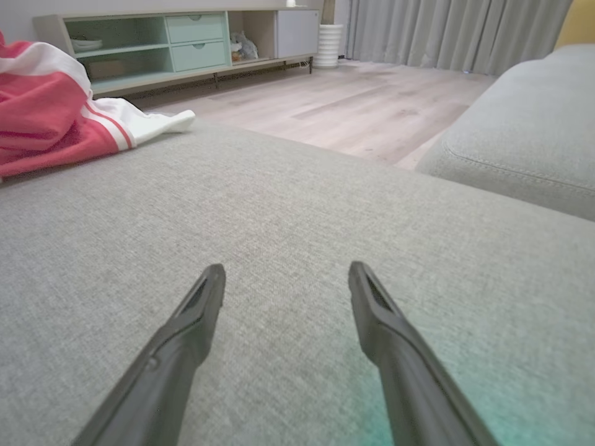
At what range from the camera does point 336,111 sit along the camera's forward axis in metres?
1.829

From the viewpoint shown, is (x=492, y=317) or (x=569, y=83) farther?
(x=569, y=83)

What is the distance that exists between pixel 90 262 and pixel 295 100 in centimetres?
205.6

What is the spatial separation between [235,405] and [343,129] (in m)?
1.579

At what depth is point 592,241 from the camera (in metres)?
0.171

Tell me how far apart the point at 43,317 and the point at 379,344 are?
0.425 ft

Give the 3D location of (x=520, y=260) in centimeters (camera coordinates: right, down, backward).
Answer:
(10.7, 1.8, -14.9)

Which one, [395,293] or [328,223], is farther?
[328,223]

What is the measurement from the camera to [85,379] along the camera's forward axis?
0.093 m

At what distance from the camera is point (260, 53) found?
8.287 ft

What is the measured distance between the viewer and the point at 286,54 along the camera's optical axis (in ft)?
8.237

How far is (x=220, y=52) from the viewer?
81.41 inches

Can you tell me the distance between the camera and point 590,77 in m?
0.709

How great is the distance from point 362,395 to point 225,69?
7.775ft

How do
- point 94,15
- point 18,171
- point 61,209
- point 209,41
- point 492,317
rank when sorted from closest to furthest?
point 492,317 < point 61,209 < point 18,171 < point 94,15 < point 209,41

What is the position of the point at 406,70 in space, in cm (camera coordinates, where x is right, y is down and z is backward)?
(102.9, -144.7, -305.7)

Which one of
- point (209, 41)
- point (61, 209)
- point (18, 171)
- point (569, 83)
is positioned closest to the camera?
point (61, 209)

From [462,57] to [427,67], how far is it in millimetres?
310

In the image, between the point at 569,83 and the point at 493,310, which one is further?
the point at 569,83

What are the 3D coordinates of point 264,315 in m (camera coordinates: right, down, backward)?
(-0.012, 0.036, -0.114)

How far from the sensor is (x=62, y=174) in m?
0.231

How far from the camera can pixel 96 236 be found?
0.524ft

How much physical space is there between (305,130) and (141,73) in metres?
1.173
